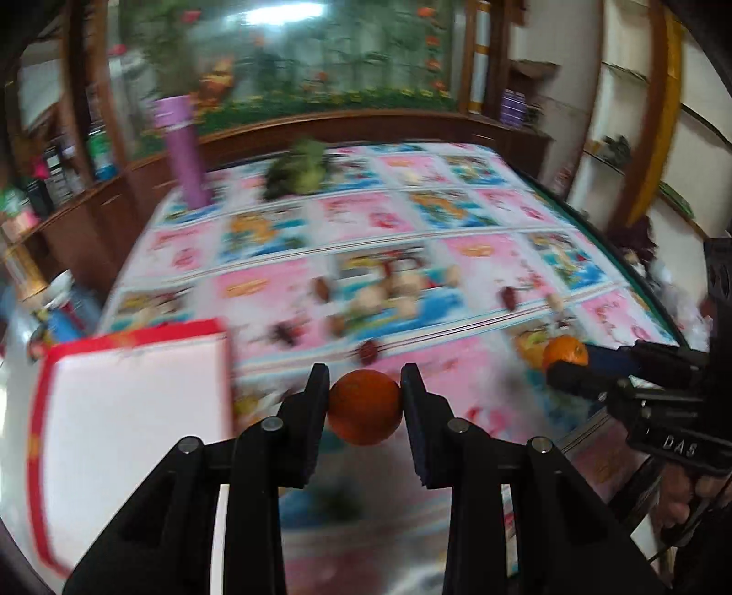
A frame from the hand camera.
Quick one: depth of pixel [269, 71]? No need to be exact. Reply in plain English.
Measured from the camera, pixel [269, 71] is 35 in away.
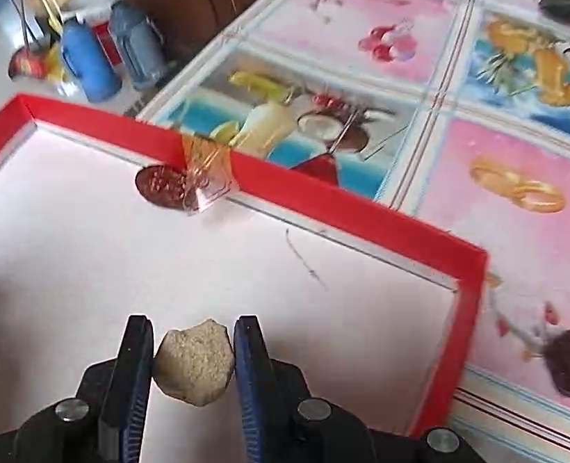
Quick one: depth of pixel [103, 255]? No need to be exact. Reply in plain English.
Measured from the camera, pixel [103, 255] is 7 in away.
